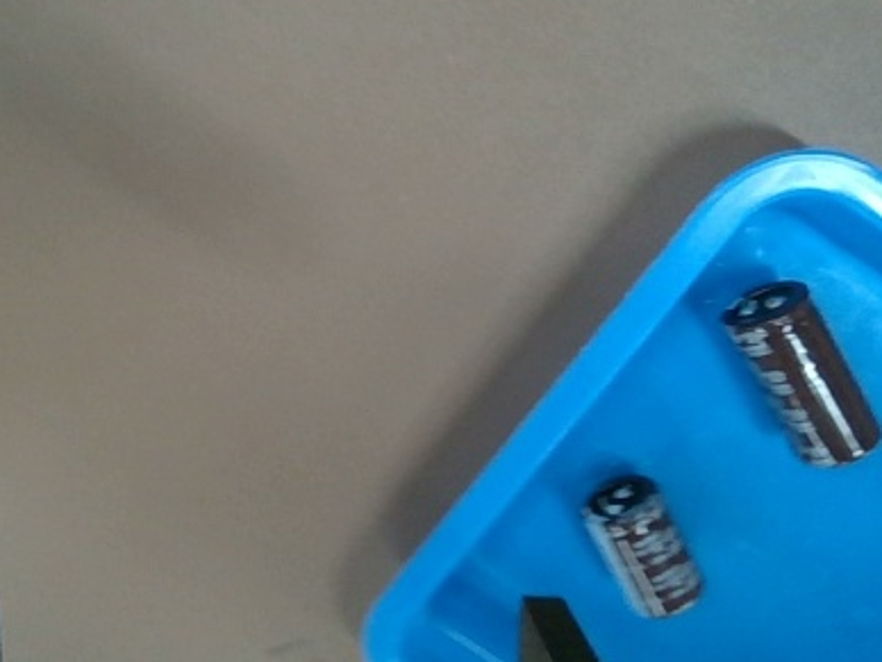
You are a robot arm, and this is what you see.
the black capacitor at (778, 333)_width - 2.6 centimetres
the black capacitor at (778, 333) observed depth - 29.1 centimetres
